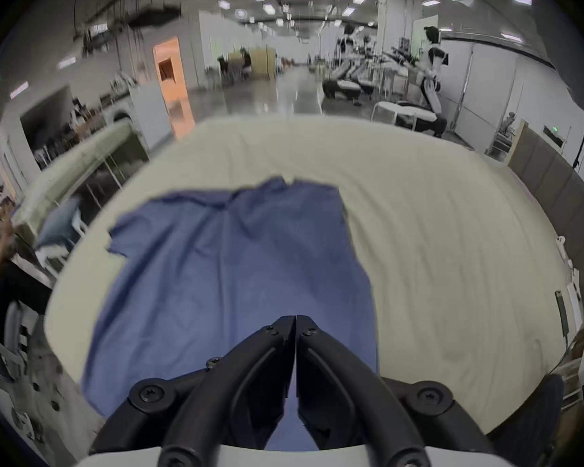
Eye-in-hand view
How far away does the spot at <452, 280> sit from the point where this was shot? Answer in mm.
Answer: 253 mm
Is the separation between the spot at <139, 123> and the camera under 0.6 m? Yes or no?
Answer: no
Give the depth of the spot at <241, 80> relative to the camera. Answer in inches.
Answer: 198.6 in
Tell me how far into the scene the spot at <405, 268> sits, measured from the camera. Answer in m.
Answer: 0.276 m
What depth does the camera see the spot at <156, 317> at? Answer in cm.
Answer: 23.2 cm
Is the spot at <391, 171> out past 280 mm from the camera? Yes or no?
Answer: yes
